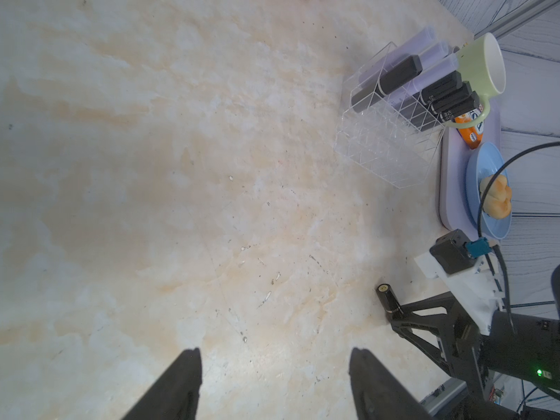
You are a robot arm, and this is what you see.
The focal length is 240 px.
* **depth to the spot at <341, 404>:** 0.264 m
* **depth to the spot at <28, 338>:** 0.132 m
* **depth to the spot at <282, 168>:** 0.257 m
